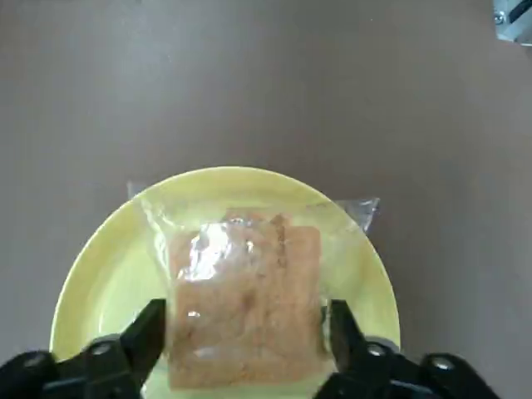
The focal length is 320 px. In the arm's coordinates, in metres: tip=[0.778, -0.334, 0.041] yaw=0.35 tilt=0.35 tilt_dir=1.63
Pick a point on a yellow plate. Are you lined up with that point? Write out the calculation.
Yellow plate: at (100, 274)
Where the gripper would land: (250, 308)
Gap right in the picture ≈ -0.084 m
Gap up in the picture ≈ 0.016 m
Picture right, in the arm's axes = (cos(yaw), sin(yaw)) = (cos(0.35), sin(0.35)) = (0.939, 0.343)
Picture up, in the arm's axes = (-sin(yaw), cos(yaw)) = (-0.343, 0.939)
Move = gap right · picture right + gap up · picture up = -0.084 · (0.939, 0.343) + 0.016 · (-0.343, 0.939) = (-0.084, -0.014) m
Target = tip + move = (0.778, -0.334) + (-0.084, -0.014) = (0.694, -0.348) m
Distance to move = √((-0.084)² + (-0.014)²) = 0.085 m
Lined up (within 0.02 m)? 0.085 ≥ 0.02, so no
